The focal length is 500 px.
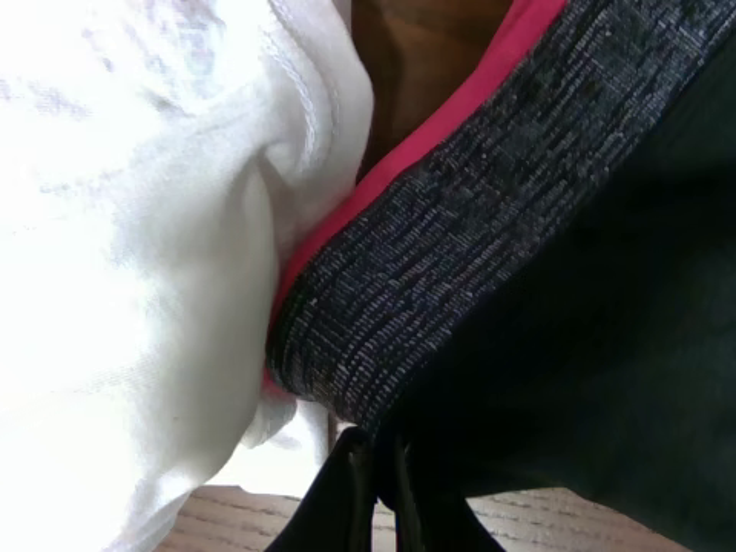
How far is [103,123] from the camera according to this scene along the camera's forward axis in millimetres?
98

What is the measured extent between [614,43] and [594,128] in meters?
0.022

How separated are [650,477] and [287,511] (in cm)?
11.7

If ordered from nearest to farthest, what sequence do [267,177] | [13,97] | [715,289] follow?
[13,97]
[267,177]
[715,289]

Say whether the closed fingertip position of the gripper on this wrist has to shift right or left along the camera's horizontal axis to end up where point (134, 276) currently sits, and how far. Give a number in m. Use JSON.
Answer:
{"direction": "left", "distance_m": 0.048}

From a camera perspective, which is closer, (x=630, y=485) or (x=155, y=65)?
(x=155, y=65)

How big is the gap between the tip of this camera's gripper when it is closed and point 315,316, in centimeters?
4.2

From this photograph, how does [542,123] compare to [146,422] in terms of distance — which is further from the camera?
[542,123]

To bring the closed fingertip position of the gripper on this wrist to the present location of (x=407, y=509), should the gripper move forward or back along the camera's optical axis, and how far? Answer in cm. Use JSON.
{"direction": "back", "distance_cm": 3.0}

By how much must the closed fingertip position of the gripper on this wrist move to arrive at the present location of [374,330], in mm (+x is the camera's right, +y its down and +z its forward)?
(0, -20, 30)

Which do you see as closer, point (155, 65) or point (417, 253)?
point (155, 65)

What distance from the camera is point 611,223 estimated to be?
0.153 m

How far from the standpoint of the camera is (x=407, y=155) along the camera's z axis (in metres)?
0.127

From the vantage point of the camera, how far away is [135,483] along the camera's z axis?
107 millimetres

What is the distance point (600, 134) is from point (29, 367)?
0.144 meters

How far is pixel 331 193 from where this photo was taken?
127mm

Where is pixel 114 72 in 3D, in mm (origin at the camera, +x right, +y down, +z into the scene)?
(-50, -40, 98)

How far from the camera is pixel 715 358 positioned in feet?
0.503

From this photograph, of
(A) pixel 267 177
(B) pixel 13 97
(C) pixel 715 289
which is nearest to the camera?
(B) pixel 13 97

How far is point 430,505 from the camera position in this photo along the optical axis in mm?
63

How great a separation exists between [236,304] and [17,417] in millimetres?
47

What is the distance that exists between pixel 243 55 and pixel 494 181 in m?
0.068

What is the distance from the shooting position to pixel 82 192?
9.6cm

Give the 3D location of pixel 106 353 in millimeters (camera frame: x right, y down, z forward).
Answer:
(-52, 15, 100)

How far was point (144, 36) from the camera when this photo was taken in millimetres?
98

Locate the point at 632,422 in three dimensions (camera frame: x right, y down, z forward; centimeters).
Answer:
(8.5, 4.7, 15.6)

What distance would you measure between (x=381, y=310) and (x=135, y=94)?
0.235 feet
